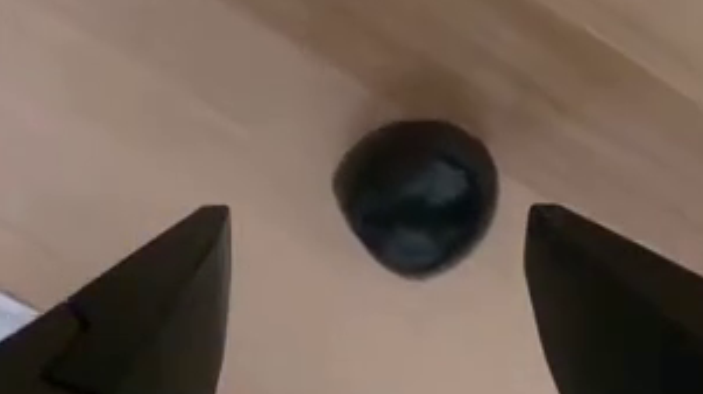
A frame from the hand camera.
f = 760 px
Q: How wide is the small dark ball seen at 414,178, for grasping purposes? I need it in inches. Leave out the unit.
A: 1.0
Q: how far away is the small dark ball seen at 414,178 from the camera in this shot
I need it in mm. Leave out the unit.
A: 119
